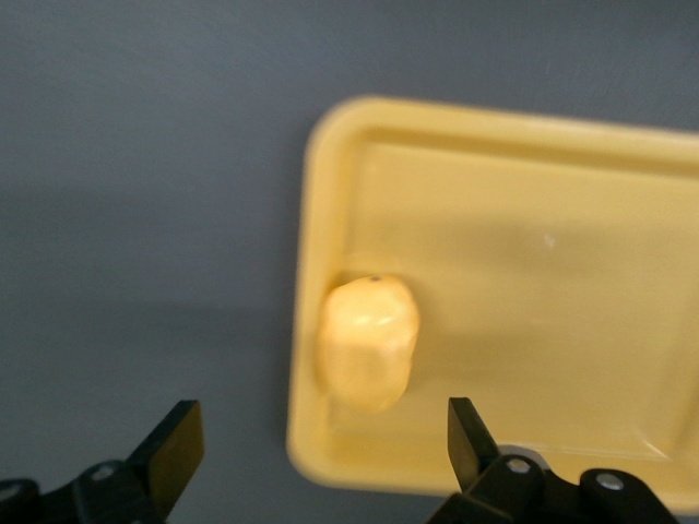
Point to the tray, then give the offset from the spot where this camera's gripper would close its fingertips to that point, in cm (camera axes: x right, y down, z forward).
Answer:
(569, 326), offset (16.6, -1.9, 13.9)

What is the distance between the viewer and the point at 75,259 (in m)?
0.29

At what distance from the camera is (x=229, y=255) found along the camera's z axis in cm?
29.0

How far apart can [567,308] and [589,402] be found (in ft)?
0.27

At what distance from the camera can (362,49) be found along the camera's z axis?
25.2 cm

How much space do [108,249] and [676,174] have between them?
380 millimetres

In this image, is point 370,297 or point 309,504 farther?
point 309,504

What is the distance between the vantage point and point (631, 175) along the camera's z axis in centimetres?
27.2

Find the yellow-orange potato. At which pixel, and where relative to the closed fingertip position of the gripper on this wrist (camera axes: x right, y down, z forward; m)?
(368, 343), offset (0.020, -0.017, 0.086)

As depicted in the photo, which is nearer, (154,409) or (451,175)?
(451,175)

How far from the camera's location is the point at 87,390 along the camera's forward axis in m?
0.32

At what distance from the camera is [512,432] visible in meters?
0.33

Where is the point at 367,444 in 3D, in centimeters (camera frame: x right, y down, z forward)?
(1.1, 13.5, 32.1)

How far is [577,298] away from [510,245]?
65 millimetres

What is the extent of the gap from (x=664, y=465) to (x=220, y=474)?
13.97 inches

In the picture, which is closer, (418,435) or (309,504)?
(418,435)

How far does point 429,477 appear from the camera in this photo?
30.7 centimetres

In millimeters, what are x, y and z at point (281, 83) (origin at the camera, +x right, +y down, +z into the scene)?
(-44, -112, 258)

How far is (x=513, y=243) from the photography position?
285mm
